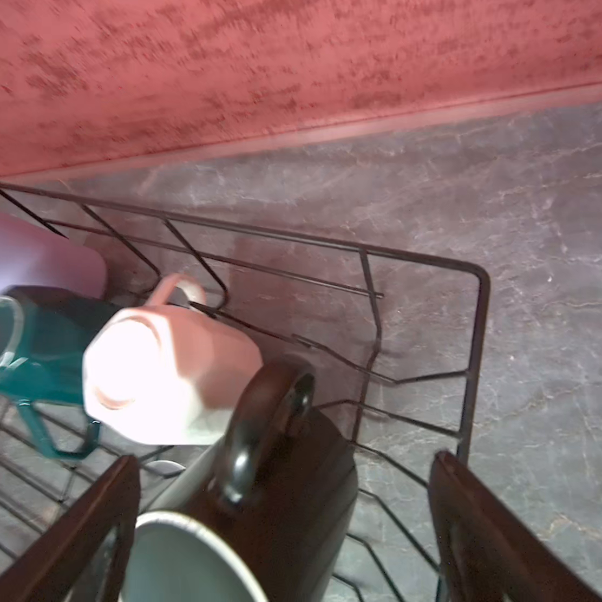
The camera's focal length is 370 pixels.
With y growing downward, would a filter keeping objects whose y is smaller than the y of the black mug located at (283, 492) keep the white faceted mug located at (159, 380)?

yes

Suppose this picture is shown in an ordinary, unmirrored preview. Does the black mug located at (283, 492) appear on the right or left side of the white faceted mug located at (159, 380)?

right

Sliding the white faceted mug located at (159, 380) away from the black mug located at (283, 492)? Push it right or left, as the camera sees it?

left

